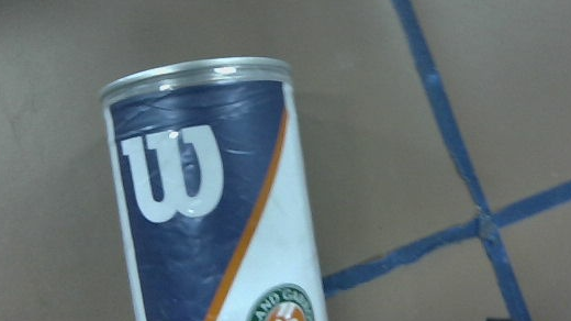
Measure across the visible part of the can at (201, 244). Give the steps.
Actual span ≈ 6.8 cm
Opposite edges: (125, 253), (313, 231)
Apparent span = √((313 - 125)² + (253 - 231)²) = 189 px
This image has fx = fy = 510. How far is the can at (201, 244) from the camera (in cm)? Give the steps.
Depth = focal length × actual span / apparent span = 510 × 6.8 / 189 = 18.3 cm
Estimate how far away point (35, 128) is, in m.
0.236
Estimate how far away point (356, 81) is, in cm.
25.3
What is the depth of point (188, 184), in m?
0.170
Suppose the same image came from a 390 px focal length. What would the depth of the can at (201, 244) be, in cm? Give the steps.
Depth = focal length × actual span / apparent span = 390 × 6.8 / 189 = 14.0 cm
